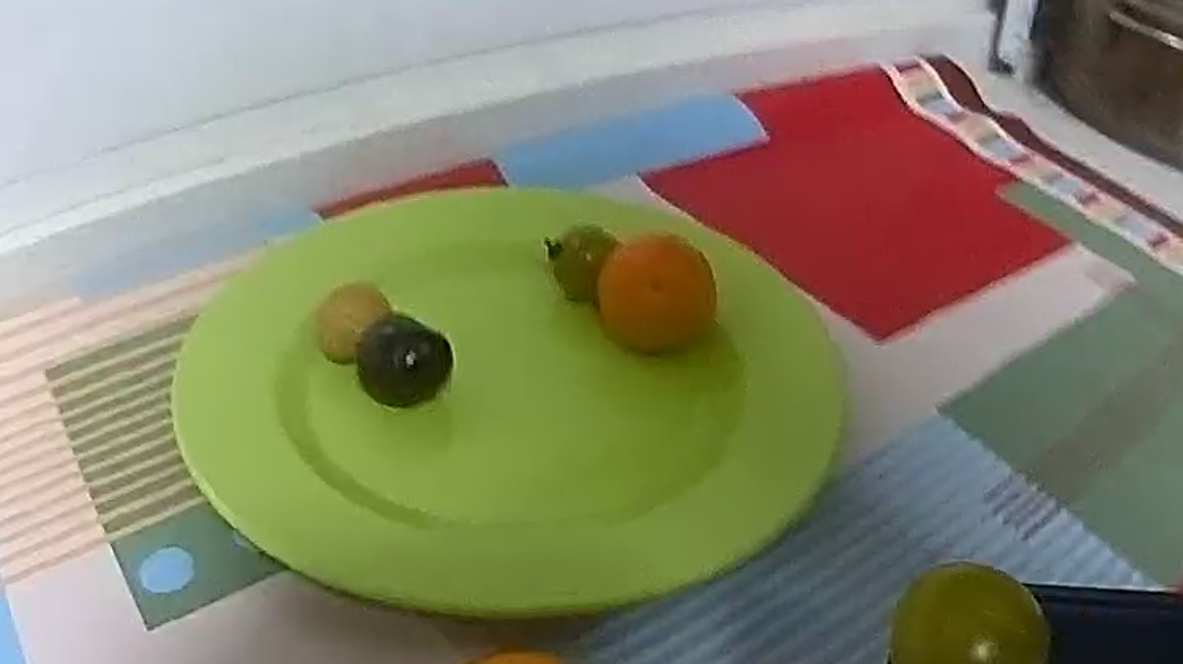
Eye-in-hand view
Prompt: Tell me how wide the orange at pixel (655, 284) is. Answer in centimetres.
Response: About 4.1 centimetres

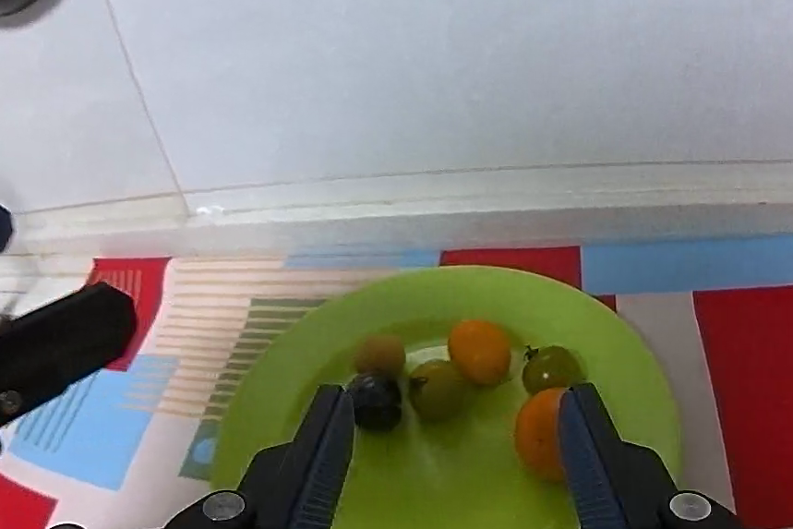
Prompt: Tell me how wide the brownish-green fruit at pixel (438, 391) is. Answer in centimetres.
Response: About 2.7 centimetres

